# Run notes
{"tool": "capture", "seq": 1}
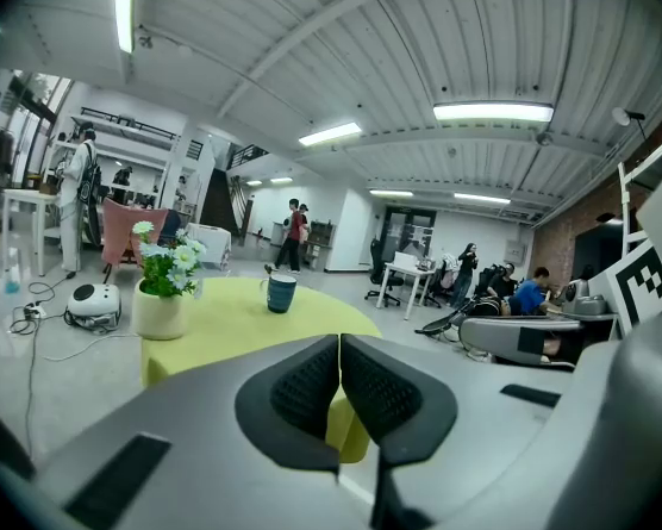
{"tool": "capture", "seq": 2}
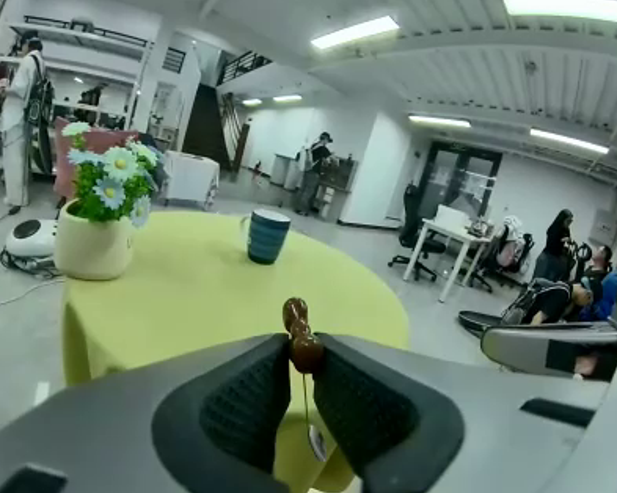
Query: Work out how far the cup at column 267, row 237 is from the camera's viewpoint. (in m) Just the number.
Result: 0.5
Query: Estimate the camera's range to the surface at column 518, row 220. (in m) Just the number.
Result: 3.1
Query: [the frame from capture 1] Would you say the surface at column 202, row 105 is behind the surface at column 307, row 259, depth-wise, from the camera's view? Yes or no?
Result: no
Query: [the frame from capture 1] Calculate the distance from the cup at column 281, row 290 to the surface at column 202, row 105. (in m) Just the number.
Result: 4.5
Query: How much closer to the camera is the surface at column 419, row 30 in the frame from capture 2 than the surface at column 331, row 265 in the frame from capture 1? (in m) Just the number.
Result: 3.1
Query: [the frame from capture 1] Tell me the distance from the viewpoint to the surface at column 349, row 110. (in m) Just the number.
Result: 2.3
